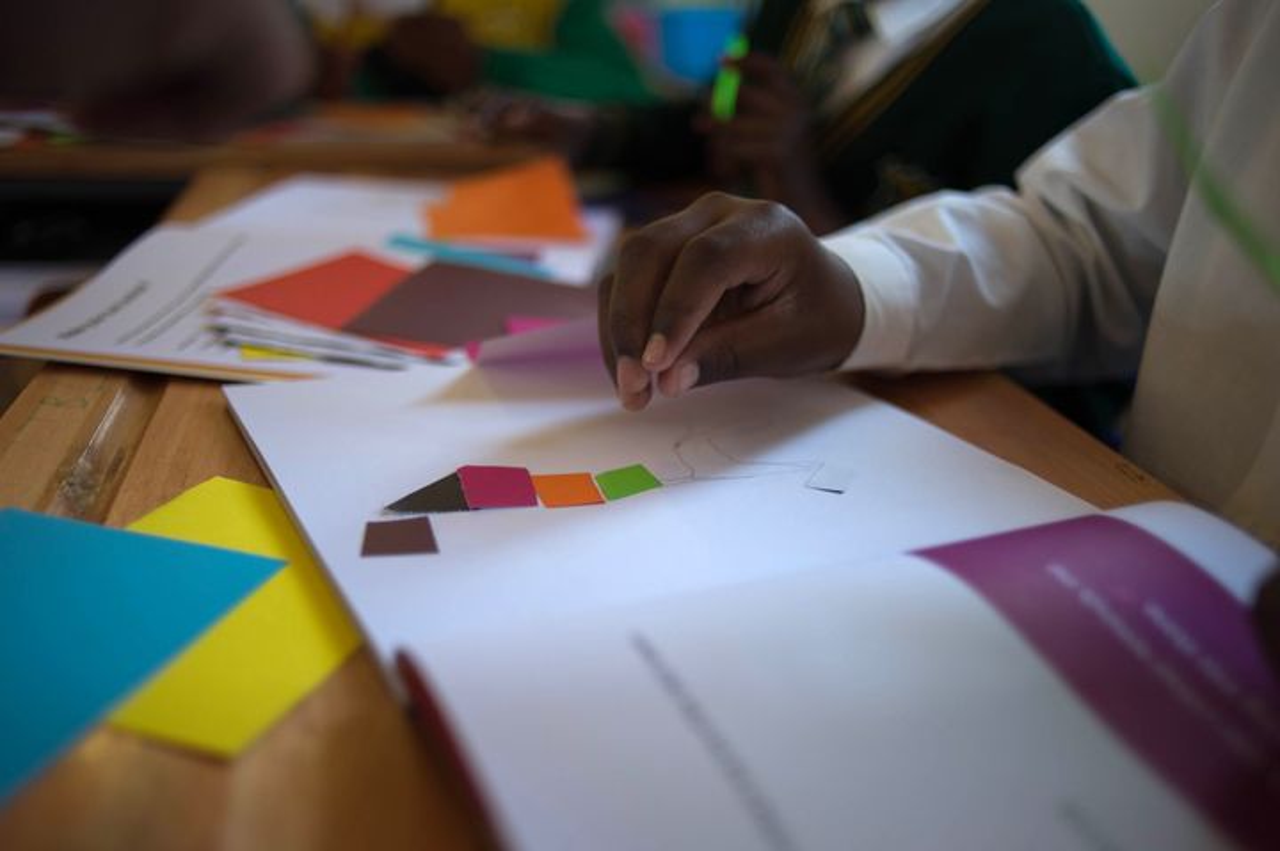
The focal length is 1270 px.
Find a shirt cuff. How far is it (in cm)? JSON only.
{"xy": [879, 301], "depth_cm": 51.1}
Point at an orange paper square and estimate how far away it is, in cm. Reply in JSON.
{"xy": [511, 205], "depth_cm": 80.3}
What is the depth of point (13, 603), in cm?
36.0
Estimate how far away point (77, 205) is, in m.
0.850
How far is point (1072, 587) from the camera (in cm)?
35.5
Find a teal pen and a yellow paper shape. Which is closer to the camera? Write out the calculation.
Teal pen: pixel (468, 256), depth ≈ 70.2 cm
Yellow paper shape: pixel (249, 635), depth ≈ 35.8 cm
Compare the depths: 35.8 < 70.2
Closer to the camera: yellow paper shape
